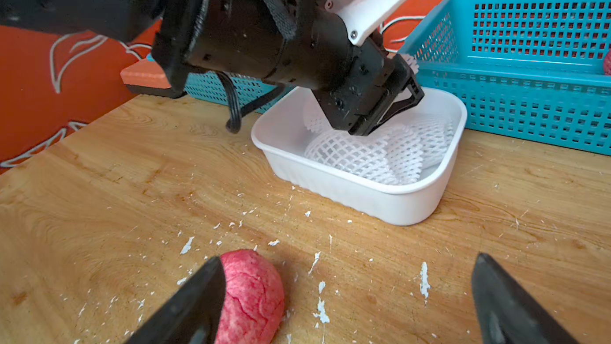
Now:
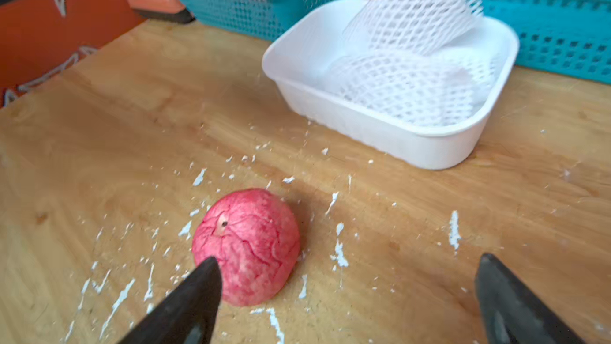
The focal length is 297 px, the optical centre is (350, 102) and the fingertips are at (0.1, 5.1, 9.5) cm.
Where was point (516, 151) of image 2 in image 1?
[475, 205]
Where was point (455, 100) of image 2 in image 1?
[418, 161]
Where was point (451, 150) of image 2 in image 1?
[419, 206]
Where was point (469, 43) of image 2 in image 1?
[427, 112]
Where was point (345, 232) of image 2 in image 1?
[327, 290]
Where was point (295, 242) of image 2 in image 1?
[280, 300]
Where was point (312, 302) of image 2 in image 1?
out of view
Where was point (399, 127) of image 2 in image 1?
[372, 188]
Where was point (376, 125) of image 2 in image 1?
[352, 186]
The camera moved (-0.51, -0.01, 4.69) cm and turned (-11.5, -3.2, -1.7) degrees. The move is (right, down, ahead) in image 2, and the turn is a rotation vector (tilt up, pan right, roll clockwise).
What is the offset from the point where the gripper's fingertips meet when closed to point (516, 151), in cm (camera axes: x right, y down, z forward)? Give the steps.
Same point in image 1: (475, 205)
Lens distortion: small
Corrected for the turn = (475, 205) rotated by (11.5, 3.2, 1.7) degrees = (486, 147)
Disparity in x = 486 - 516 = -30 px
Pixels from centre = 486 - 350 = 136 px
Depth = (focal length · move right - pixels from centre · move ahead) / disparity = (297 · (-0.51) - 136 · 4.69) / (-30) = (-151.47 - 637.84) / (-30) = -789.31 / (-30) = 26.3 cm
Right of the camera ≈ 14.8 cm
Down from the camera ≈ 4.1 cm
From the fingertips = (right, down, depth) - fingertips = (14.8, 4.1, 26.3) - (0.1, 5.1, 9.5) = (14.7, -1.0, 16.8) cm
If I closed now, would that point be between the fingertips? no
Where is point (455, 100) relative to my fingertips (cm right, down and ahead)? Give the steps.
Same point in image 1: (418, 161)
Lens distortion: small
Corrected for the turn = (418, 161) rotated by (11.5, 3.2, 1.7) degrees = (433, 103)
Disparity in x = 433 - 455 = -22 px
Pixels from centre = 433 - 350 = 83 px
Depth = (focal length · move right - pixels from centre · move ahead) / disparity = (297 · (-0.51) - 83 · 4.69) / (-22) = (-151.47 - 389.27) / (-22) = -540.74 / (-22) = 24.6 cm
Right of the camera = (x - centre x) · depth / focal length = (455 - 350) · 24.6 / 297 = 8.7 cm
Down from the camera = (y - centre y) · depth / focal length = (100 - 102) · 24.6 / 297 = -0.2 cm
From the fingertips = (right, down, depth) - fingertips = (8.7, -0.2, 24.6) - (0.1, 5.1, 9.5) = (8.6, -5.3, 15.1) cm
If I closed now, would that point be between the fingertips? no
